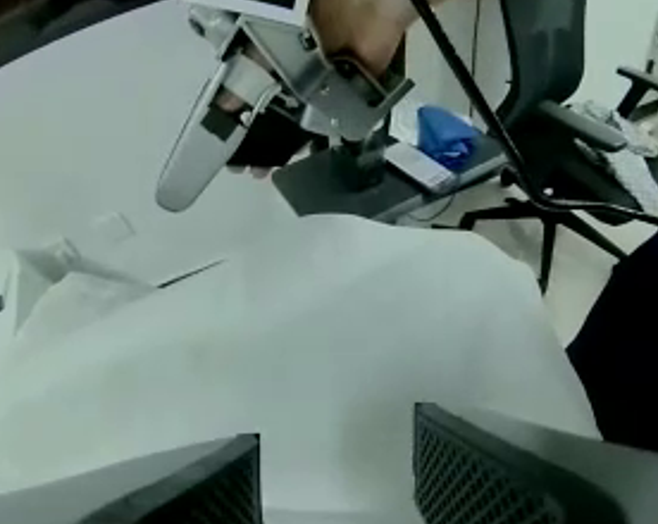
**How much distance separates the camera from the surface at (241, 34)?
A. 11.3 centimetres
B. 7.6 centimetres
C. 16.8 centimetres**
C

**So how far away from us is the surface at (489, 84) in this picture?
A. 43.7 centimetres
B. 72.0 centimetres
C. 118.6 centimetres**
C

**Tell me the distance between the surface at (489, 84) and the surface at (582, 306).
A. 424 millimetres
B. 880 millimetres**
B

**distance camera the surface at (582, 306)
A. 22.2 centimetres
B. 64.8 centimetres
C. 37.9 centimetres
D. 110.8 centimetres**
D

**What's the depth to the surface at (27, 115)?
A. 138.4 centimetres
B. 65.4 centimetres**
B

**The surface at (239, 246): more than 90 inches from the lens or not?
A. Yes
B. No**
B

